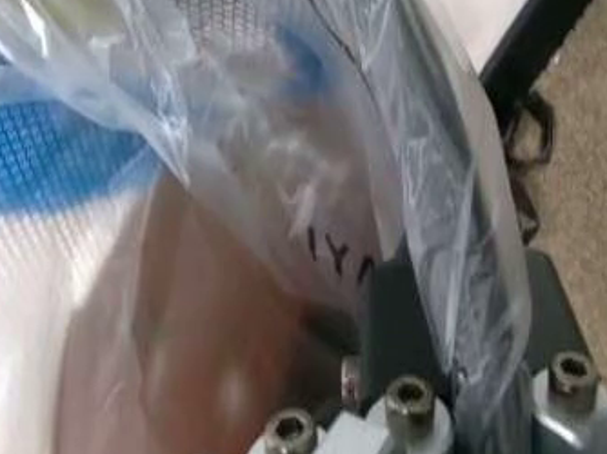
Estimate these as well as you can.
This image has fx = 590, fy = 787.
I'd like the distance from the camera to the spot at pixel (x=73, y=39). In millimetres, please. Format: JSON
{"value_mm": 163}
Who's farther from the camera here, the spot at pixel (x=560, y=195) or the spot at pixel (x=15, y=40)? Format: JSON
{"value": "spot at pixel (x=560, y=195)"}
How far off is the spot at pixel (x=466, y=324) from whoever took this picture, in millimetres? Format: JSON
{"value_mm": 90}
